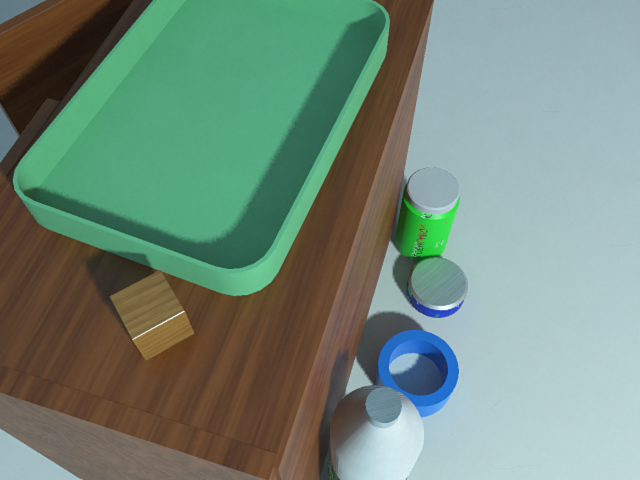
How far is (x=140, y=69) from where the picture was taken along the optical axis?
0.580 m

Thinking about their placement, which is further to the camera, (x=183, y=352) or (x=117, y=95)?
(x=117, y=95)

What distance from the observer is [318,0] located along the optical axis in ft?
1.975

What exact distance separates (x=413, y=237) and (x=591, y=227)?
303 millimetres

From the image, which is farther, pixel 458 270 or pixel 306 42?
pixel 458 270

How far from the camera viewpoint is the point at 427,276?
90.3 centimetres

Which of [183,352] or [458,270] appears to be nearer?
[183,352]

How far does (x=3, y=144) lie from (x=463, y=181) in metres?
0.779

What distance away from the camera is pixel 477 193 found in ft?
3.353

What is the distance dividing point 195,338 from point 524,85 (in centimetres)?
91.0

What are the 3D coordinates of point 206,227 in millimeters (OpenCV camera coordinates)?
(-87, -10, 489)

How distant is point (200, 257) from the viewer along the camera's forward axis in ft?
1.557

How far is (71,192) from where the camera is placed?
1.663 feet

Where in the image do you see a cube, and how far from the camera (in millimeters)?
[152, 315], 412 millimeters

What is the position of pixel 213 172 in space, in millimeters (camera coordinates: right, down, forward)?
(-87, -55, 517)

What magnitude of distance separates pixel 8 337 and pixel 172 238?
0.133 meters

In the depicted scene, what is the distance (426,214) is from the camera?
849 millimetres

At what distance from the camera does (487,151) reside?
106.8 centimetres
